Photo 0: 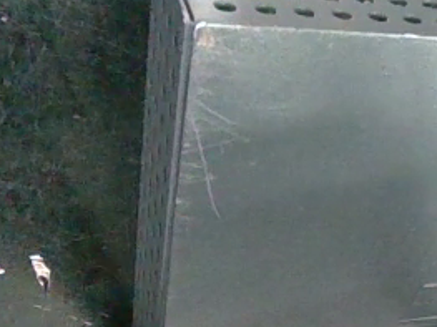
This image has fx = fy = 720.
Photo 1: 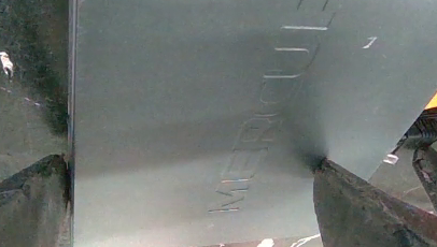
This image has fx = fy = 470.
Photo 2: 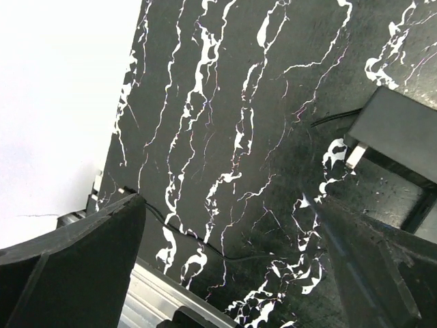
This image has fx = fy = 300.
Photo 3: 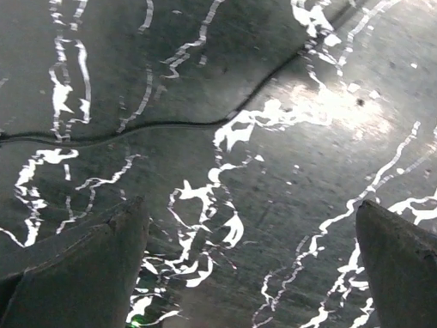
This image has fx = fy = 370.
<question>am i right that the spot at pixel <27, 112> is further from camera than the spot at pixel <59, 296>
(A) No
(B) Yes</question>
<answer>(B) Yes</answer>
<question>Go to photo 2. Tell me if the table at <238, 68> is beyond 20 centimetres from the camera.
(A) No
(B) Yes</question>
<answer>(B) Yes</answer>
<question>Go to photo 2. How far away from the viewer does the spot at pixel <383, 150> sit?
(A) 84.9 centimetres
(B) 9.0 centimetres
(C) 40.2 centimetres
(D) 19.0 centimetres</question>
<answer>(D) 19.0 centimetres</answer>
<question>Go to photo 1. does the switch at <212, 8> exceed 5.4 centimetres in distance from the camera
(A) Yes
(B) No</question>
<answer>(A) Yes</answer>
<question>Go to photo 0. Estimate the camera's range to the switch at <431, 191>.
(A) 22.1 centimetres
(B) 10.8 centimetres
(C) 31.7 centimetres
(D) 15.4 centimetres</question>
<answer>(B) 10.8 centimetres</answer>
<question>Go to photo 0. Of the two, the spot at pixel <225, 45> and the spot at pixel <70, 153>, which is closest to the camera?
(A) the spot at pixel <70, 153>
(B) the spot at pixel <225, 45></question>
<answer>(B) the spot at pixel <225, 45></answer>
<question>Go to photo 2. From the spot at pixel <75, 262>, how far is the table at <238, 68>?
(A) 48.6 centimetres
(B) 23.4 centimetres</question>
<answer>(B) 23.4 centimetres</answer>
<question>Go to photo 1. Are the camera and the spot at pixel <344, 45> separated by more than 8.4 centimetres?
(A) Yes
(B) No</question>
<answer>(A) Yes</answer>
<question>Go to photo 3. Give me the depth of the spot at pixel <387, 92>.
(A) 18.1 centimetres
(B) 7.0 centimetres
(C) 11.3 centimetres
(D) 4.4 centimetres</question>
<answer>(A) 18.1 centimetres</answer>
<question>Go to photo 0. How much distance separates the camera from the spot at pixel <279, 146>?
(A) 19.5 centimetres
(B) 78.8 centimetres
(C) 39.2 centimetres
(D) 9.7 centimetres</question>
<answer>(D) 9.7 centimetres</answer>
